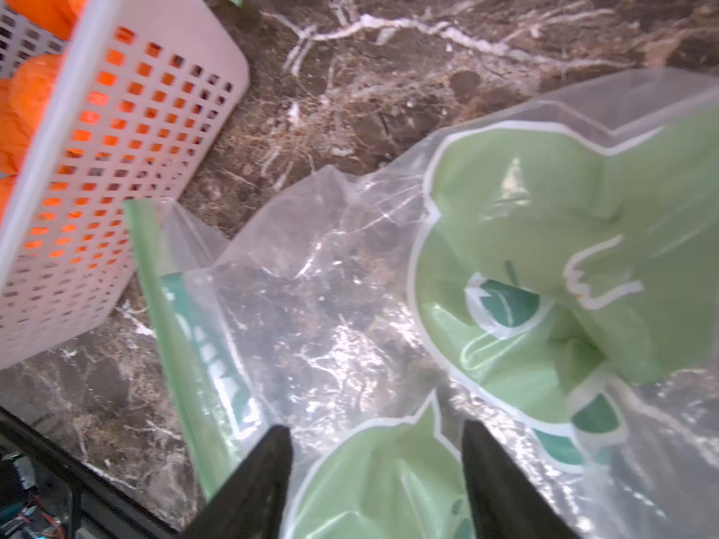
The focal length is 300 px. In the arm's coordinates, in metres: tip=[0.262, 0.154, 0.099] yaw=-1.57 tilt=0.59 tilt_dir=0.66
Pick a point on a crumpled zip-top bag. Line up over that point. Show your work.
Crumpled zip-top bag: pixel (319, 304)
Going straight down, the gripper lands at: (435, 358)
Error right in the picture ≈ -0.079 m
Error up in the picture ≈ 0.025 m
Picture right, in the arm's axes = (cos(yaw), sin(yaw)) = (cos(-1.57), sin(-1.57)) = (0.001, -1.000)
Picture up, in the arm's axes = (-sin(yaw), cos(yaw)) = (1.000, 0.001)
Move = error right · picture right + error up · picture up = -0.079 · (0.001, -1.000) + 0.025 · (1.000, 0.001) = (0.025, 0.079) m
Target = tip + move = (0.262, 0.154) + (0.025, 0.079) = (0.287, 0.233) m
Distance to move = √(0.025² + 0.079²) = 0.083 m
Already lined up (within 0.02 m)? 0.083 ≥ 0.02, so no
